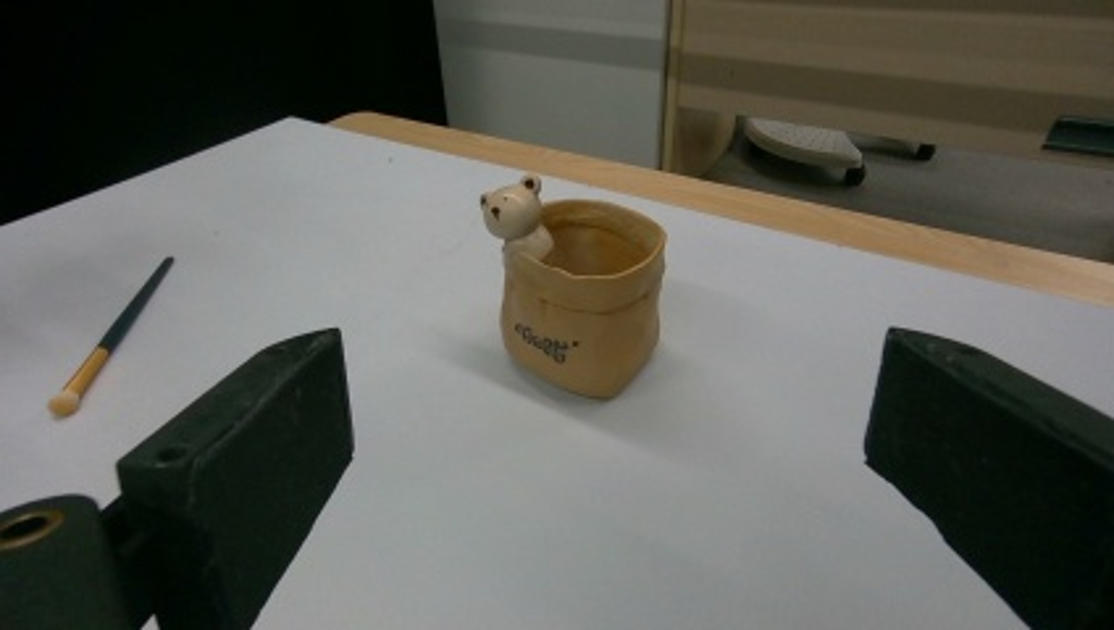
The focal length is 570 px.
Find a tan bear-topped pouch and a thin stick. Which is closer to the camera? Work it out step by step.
Tan bear-topped pouch: pixel (579, 321), depth ≈ 26.2 cm
Thin stick: pixel (64, 402), depth ≈ 29.8 cm
Depths: 26.2 < 29.8
Answer: tan bear-topped pouch
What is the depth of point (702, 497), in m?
0.245
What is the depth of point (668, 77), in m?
1.462
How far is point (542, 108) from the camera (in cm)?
167.7
